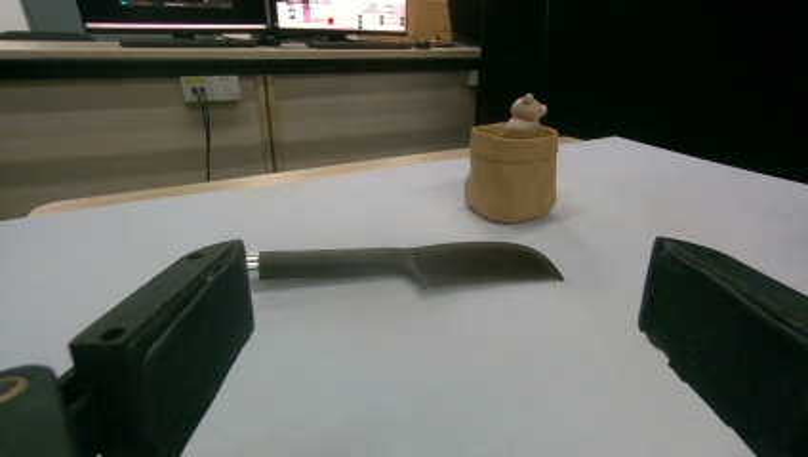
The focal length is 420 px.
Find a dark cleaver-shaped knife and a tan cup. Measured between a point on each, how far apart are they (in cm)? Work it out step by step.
Dark cleaver-shaped knife: at (410, 263), depth ~ 29.0 cm
Tan cup: at (511, 172), depth ~ 34.8 cm
Gap across the image ~ 11.2 cm
Depth gap = 34.8 - 29.0 = 5.8 cm
Straight-line distance = sqrt(gap across the image**2 + depth gap**2) = sqrt(11.2**2 + 5.8**2) = 12.6 cm
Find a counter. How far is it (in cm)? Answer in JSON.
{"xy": [328, 54], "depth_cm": 136.8}
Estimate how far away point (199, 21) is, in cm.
150.9
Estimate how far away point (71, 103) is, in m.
1.146
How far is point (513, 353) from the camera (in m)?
0.228
